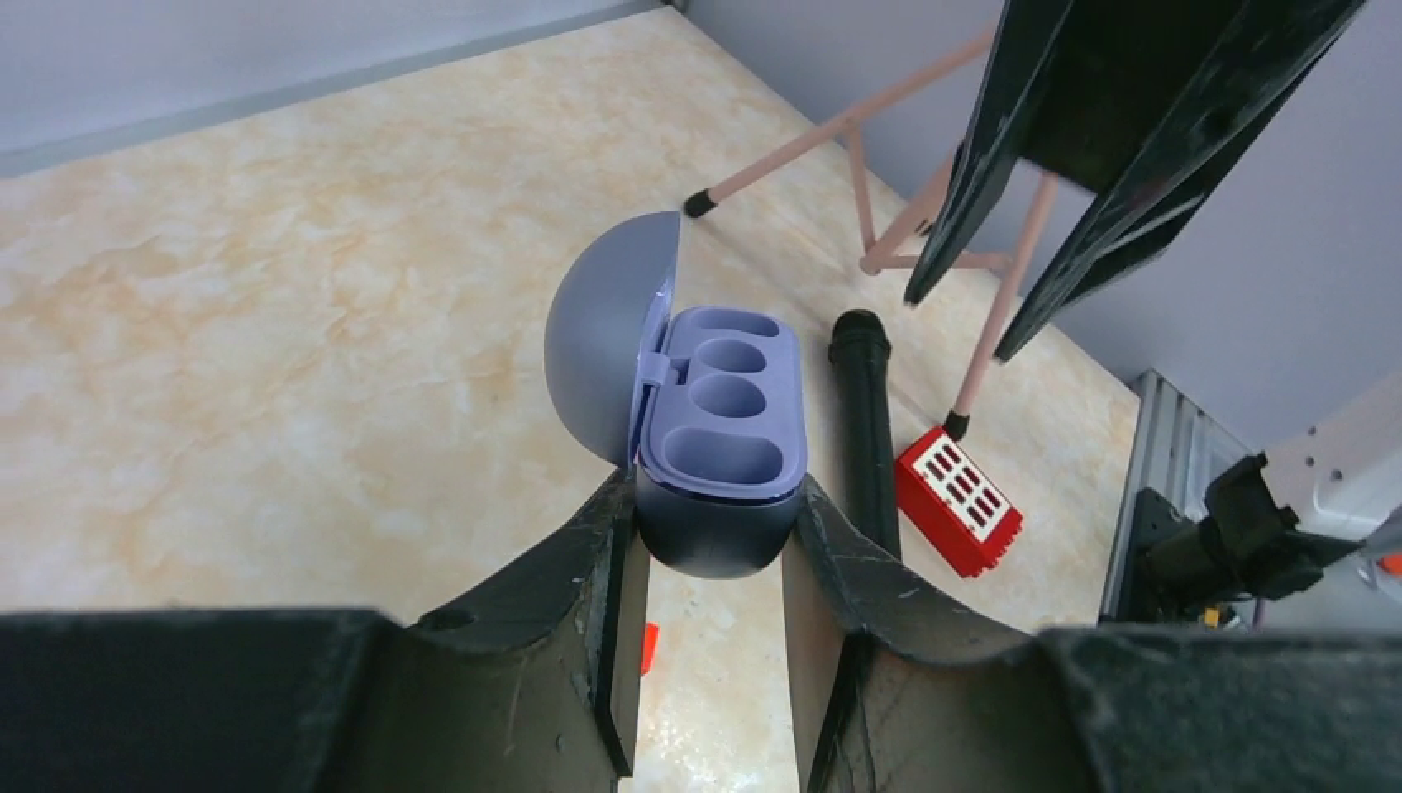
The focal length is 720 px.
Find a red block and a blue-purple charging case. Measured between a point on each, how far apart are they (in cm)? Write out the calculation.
Red block: at (951, 503), depth: about 51.7 cm
Blue-purple charging case: at (673, 392), depth: about 12.1 cm
Offset across the image: about 19.6 cm
Depth offset = 51.7 - 12.1 = 39.6 cm
Straight-line distance = sqrt(offset across the image^2 + depth offset^2) = sqrt(19.6^2 + 39.6^2) = 44.2 cm
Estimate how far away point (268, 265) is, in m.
0.426
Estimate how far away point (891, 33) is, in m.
0.776
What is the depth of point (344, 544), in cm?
35.8
